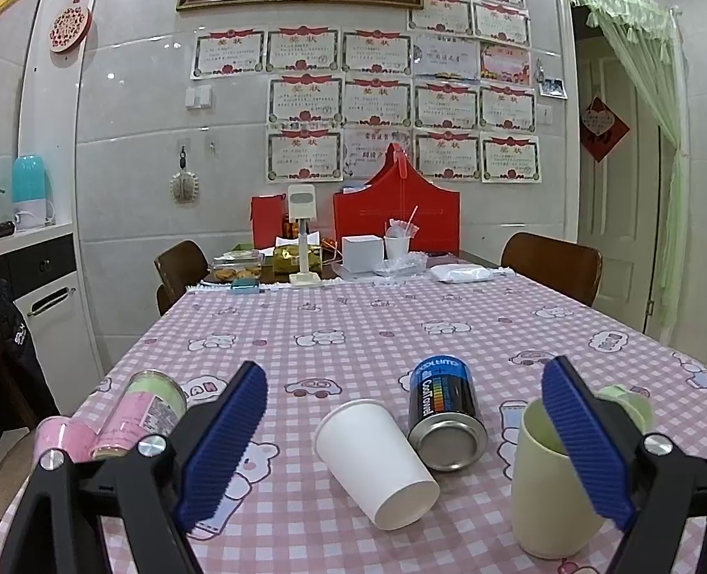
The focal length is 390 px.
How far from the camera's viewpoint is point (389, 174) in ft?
3.941

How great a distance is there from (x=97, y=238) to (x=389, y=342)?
1.338m

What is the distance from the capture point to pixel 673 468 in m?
0.056

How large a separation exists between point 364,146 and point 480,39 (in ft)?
2.218

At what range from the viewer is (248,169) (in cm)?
134.3

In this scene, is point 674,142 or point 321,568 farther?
point 674,142

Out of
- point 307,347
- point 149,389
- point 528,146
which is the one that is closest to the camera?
point 149,389

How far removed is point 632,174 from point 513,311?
191.0 centimetres

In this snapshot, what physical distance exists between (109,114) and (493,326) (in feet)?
4.988

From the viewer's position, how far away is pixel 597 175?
2.049m

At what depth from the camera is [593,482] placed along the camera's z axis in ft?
0.238

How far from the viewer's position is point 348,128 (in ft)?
4.417

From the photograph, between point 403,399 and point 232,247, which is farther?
point 232,247

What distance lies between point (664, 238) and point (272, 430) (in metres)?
2.352

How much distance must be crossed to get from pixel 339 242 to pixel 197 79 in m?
0.823

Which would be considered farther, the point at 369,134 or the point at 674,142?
the point at 674,142

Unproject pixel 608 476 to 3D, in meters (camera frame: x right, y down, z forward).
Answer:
(0.055, 0.045, 0.067)

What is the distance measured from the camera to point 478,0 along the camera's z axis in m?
1.251

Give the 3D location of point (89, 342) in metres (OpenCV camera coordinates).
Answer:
(-1.118, 0.251, 1.370)

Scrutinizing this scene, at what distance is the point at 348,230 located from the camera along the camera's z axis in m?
1.259

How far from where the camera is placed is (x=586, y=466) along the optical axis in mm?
78

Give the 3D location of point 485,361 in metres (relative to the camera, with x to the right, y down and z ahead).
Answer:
(0.176, 0.104, 0.506)

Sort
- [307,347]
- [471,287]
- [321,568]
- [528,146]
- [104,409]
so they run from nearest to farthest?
[321,568] → [104,409] → [307,347] → [471,287] → [528,146]
